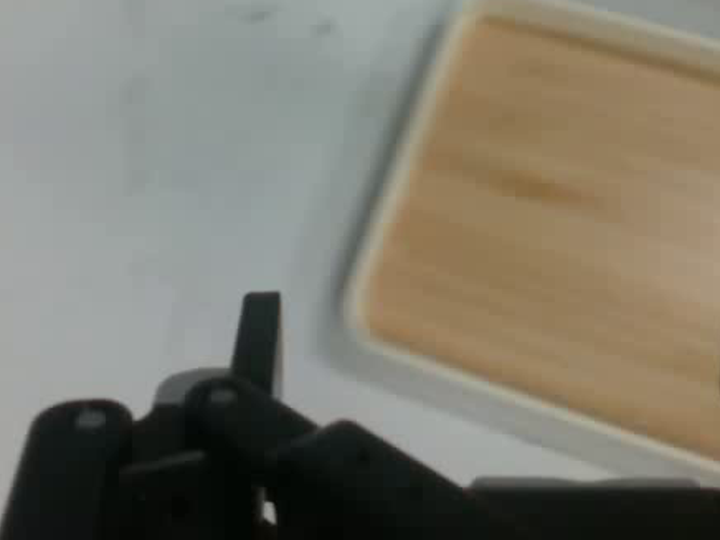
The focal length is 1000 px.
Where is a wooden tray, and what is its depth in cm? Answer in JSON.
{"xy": [610, 243], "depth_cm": 45.0}
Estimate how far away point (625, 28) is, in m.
0.486
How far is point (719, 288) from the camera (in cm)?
44.2
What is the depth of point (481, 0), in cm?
49.3
